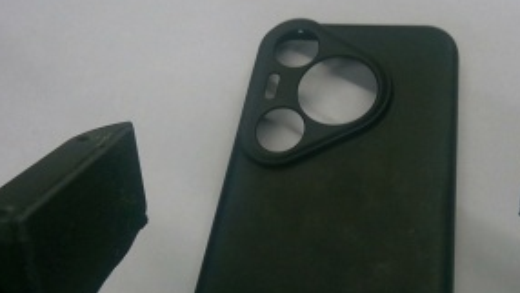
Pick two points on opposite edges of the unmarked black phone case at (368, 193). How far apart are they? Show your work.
True span ≈ 7.5 cm
Edge pixels: (224, 190), (453, 195)
Span in the image = sqrt((453 - 224)^2 + (195 - 190)^2) = 229 px
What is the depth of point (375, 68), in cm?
14.4
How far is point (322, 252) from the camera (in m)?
0.120
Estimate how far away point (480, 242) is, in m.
0.123
